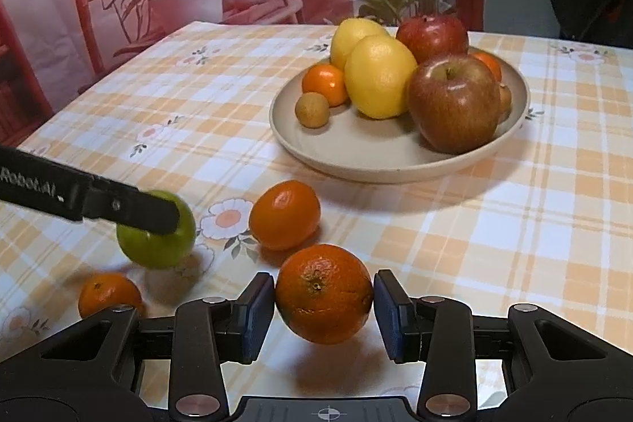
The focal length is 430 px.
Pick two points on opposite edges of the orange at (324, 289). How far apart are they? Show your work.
Actual size ≈ 3.3 cm
Edges: (308, 340), (339, 247)
Size in the image = sqrt((339 - 308)^2 + (340 - 247)^2) = 98 px
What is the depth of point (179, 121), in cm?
39.9
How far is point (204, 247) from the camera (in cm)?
25.9
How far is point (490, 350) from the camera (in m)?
0.082
